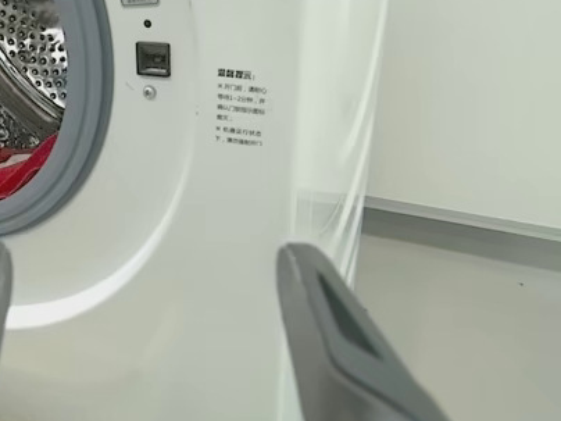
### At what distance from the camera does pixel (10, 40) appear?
Close to 0.795 metres.

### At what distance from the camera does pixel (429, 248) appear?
Close to 1.105 metres.

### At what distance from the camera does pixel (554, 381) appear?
Close to 0.845 metres.

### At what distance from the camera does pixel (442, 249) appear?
Close to 1.107 metres.

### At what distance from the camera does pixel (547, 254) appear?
Close to 1.103 metres.

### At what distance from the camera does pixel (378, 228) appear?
Close to 1.124 metres.

